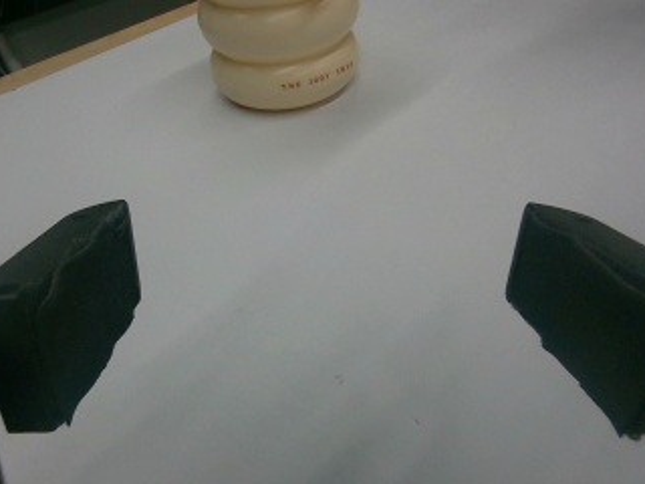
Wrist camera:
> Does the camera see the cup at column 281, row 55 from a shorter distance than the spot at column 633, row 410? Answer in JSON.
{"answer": false}
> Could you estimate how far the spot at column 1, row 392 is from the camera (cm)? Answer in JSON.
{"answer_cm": 6.4}
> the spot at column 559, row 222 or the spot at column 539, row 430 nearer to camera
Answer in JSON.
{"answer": "spot at column 559, row 222"}
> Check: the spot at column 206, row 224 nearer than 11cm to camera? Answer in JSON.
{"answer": false}
